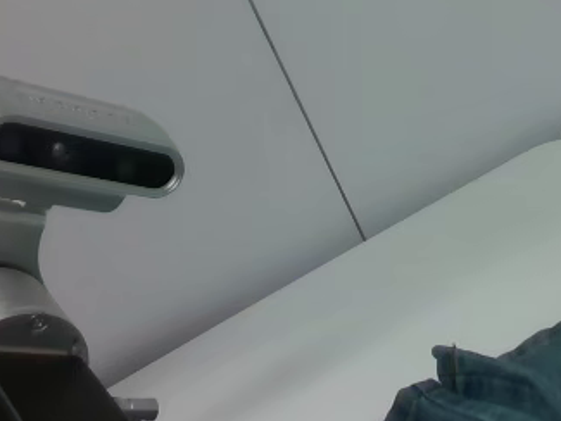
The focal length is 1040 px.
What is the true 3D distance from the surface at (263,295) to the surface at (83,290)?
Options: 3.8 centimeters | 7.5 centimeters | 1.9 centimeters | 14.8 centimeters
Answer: 14.8 centimeters
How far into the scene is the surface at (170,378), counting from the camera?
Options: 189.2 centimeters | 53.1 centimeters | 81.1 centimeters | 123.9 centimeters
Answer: 81.1 centimeters
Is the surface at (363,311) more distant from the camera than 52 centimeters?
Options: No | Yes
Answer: Yes
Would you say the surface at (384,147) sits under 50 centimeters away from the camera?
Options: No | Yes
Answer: No
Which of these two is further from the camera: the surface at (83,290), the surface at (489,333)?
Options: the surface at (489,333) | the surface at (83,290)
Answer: the surface at (83,290)
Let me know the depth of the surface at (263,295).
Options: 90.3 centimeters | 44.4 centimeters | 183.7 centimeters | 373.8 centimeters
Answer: 90.3 centimeters
